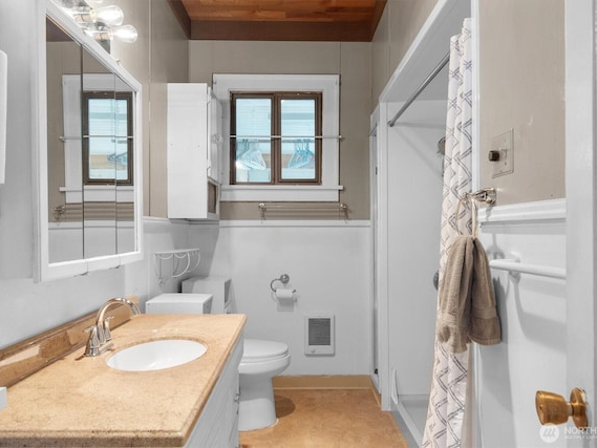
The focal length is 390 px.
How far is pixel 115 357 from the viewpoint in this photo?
1.30m

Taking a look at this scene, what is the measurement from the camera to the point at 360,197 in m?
3.05

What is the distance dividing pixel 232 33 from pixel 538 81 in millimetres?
2656

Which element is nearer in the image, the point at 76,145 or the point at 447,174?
the point at 76,145

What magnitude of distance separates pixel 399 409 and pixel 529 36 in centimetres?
230

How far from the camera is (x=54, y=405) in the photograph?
89cm

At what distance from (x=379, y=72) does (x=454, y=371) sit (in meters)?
2.15

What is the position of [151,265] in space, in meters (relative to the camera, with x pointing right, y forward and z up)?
(-0.80, 2.11, -0.23)

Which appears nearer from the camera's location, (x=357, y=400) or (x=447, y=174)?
(x=447, y=174)

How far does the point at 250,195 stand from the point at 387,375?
1634 mm

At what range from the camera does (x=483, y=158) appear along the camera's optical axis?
1.18m

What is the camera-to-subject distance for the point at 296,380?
2992 mm

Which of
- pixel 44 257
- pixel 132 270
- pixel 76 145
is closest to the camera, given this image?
pixel 44 257

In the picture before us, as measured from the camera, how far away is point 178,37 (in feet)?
9.00

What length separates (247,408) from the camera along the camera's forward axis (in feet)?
7.88

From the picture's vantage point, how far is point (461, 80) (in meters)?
1.35

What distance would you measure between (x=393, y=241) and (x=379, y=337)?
668 mm

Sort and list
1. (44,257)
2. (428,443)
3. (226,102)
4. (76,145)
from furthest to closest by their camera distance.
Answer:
(226,102)
(428,443)
(76,145)
(44,257)

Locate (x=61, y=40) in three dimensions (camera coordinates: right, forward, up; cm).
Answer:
(-71, 115, 55)

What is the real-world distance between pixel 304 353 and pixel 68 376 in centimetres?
214

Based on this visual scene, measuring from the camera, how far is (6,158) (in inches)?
39.2

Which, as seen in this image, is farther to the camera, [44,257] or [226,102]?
[226,102]

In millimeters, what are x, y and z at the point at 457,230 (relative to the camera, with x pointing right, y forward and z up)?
(574, 1387, -23)
